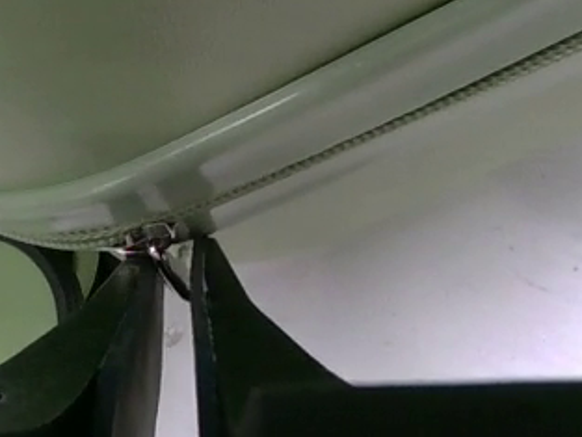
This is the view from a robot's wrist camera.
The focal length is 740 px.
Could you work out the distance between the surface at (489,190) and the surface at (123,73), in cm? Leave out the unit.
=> 14.9
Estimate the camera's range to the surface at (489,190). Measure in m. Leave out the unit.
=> 0.229
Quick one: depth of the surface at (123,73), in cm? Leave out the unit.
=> 10.7
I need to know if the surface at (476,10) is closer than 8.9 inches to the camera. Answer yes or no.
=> Yes.
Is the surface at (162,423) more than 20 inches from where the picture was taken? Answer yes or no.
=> No.
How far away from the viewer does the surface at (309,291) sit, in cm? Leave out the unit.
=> 23.7
